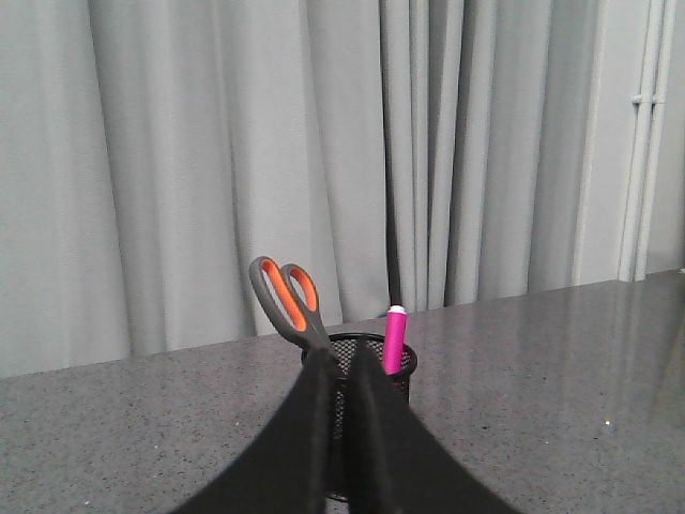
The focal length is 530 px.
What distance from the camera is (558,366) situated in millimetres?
618

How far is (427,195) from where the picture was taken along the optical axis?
79.3cm

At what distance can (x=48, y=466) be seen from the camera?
424 mm

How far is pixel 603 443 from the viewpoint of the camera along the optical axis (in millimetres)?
463

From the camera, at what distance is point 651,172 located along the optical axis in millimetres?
996

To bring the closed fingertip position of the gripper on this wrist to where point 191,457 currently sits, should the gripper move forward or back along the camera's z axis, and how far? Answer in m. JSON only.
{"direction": "forward", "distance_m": 0.322}

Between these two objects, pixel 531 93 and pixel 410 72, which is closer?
pixel 410 72

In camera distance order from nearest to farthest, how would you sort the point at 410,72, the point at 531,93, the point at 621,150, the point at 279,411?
the point at 279,411 < the point at 410,72 < the point at 531,93 < the point at 621,150

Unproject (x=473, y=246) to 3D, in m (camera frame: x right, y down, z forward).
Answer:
(0.207, 0.018, 0.839)

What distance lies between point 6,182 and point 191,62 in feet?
0.76

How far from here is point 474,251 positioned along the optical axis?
841mm

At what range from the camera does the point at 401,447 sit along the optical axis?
0.08m

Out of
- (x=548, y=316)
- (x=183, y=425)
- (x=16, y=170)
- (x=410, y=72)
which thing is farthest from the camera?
(x=548, y=316)

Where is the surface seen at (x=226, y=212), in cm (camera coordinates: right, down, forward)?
(-14.4, -2.9, 65.3)

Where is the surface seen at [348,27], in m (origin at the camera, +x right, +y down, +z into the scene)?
(0.007, -0.274, 0.699)

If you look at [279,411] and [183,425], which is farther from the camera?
[183,425]

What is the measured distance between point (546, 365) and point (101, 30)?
62.4cm

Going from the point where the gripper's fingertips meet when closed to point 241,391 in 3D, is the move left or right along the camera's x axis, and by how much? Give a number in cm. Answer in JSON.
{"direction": "left", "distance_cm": 10.5}

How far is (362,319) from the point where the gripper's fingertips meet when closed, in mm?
674

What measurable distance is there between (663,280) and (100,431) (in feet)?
3.23

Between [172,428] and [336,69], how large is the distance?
478 mm

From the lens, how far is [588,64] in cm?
90.7

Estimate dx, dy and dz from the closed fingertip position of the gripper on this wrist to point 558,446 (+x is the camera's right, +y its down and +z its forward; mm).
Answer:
(186, 149, 344)

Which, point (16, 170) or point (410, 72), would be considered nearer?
point (16, 170)

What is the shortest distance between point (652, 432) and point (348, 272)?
407mm

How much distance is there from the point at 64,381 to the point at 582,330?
651 millimetres

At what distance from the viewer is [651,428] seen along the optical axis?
48.9cm
